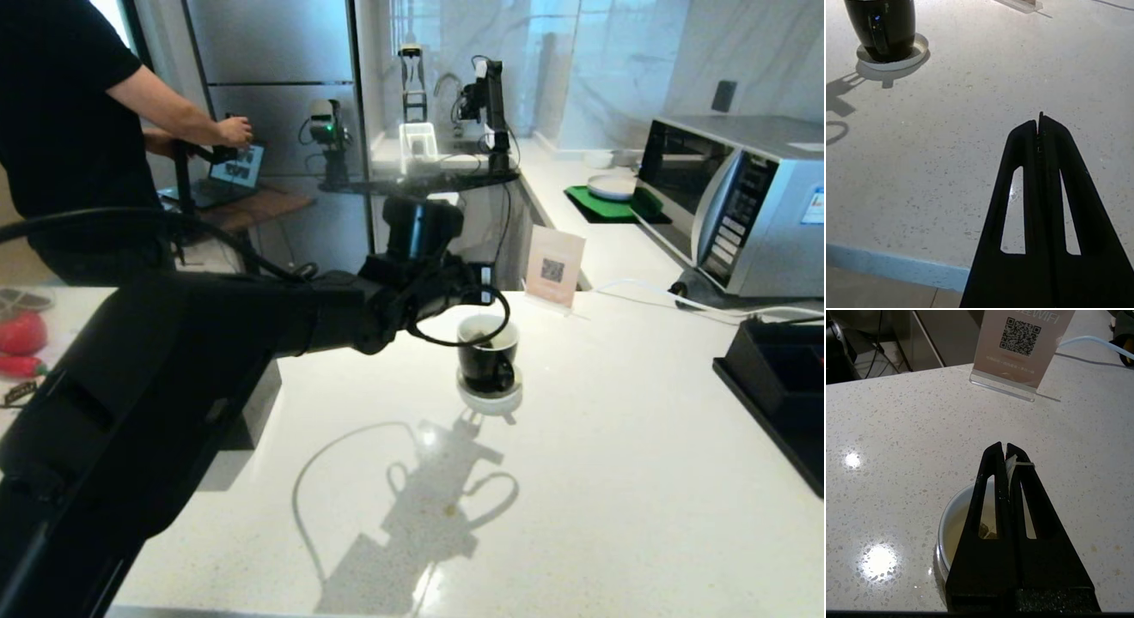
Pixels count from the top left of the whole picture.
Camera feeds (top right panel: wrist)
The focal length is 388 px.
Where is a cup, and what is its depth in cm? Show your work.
Location: (881, 16)
Edges: (851, 23), (915, 13)
Span in pixels = √((915 − 851)² + (23 − 13)²) = 65 px
Actual span ≈ 8.1 cm
Distance from the camera = focal length × actual span / span in pixels = 388 × 8.1 / 65 = 48.4 cm
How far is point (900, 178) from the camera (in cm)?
37.7
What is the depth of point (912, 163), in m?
0.39
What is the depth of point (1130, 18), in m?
0.60
